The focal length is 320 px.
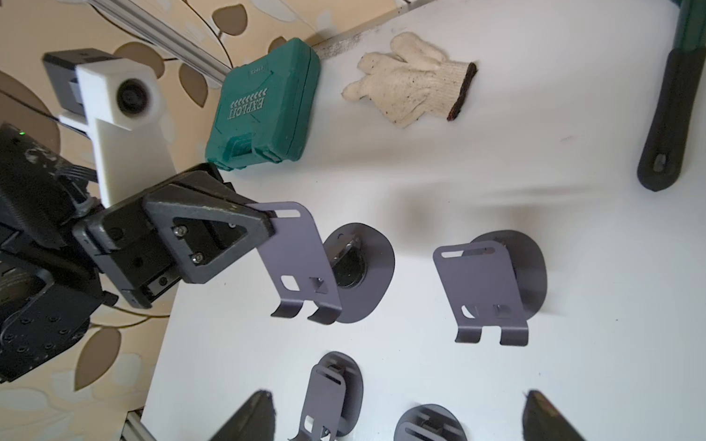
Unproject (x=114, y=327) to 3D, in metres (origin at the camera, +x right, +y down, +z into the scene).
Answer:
(-0.478, 0.205, 0.711)

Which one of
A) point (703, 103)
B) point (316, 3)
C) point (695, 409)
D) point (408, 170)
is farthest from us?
point (316, 3)

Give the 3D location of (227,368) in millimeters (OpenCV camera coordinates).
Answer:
(-202, 228, 545)

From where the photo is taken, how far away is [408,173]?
0.385 meters

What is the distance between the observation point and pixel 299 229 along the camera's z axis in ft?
0.689

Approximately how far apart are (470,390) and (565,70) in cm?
30.0

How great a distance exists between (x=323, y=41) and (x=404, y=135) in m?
0.330

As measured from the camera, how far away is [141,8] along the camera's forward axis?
0.701 m

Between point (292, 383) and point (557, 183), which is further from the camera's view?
point (292, 383)

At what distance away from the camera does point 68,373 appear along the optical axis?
0.667 metres

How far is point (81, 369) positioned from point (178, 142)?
0.462 m

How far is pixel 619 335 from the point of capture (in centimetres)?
21.0

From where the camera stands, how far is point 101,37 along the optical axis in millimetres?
686

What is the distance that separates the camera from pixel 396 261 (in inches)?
14.30

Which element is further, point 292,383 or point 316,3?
point 316,3

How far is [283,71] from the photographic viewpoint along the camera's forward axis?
1.842 ft

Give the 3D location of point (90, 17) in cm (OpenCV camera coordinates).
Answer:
(-47.8, -34.9, 67.5)

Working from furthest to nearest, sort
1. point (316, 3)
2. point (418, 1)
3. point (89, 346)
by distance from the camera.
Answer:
point (89, 346) > point (316, 3) > point (418, 1)

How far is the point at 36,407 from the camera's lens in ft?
2.098

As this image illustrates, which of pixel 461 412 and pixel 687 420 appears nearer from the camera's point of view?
pixel 687 420

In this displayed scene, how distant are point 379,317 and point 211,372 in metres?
0.373

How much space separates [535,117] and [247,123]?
482 mm

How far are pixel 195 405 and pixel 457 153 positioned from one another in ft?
1.918
